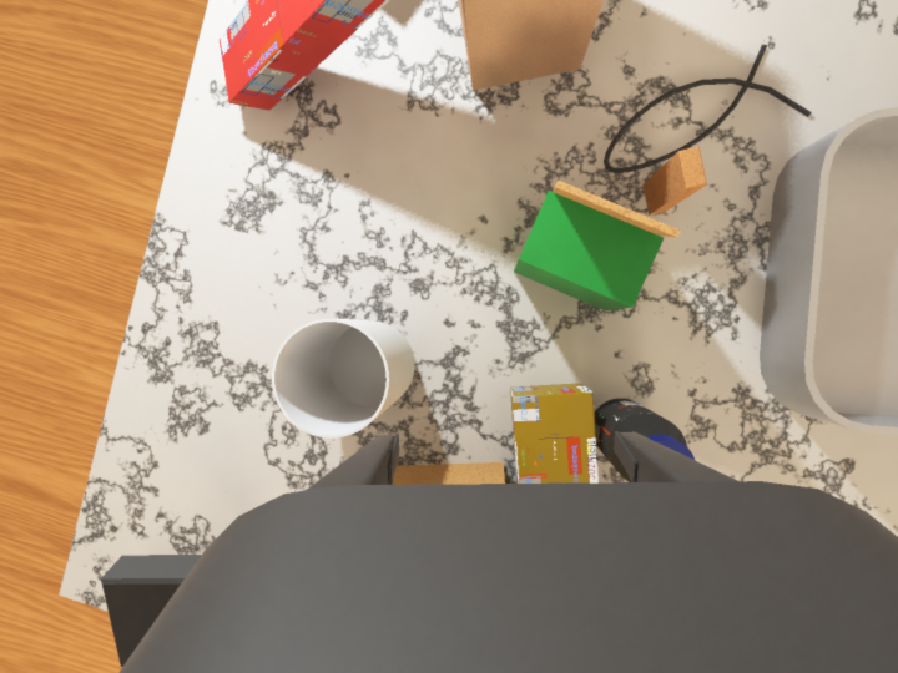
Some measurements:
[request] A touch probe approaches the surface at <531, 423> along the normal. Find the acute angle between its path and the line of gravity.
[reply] 0 degrees
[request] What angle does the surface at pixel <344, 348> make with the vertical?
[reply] 90 degrees
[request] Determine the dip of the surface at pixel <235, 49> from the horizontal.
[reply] 41 degrees
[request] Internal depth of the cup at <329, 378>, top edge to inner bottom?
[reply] 4.0in
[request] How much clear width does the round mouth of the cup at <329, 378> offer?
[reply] 2.6in
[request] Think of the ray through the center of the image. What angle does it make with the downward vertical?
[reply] 5 degrees
